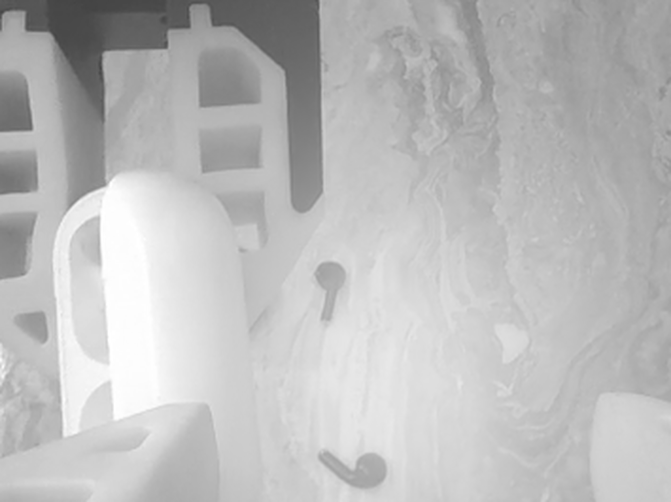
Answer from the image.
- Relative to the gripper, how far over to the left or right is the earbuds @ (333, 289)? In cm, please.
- 3.4 cm to the left.
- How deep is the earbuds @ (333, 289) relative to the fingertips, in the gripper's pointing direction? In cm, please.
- ~25.4 cm.
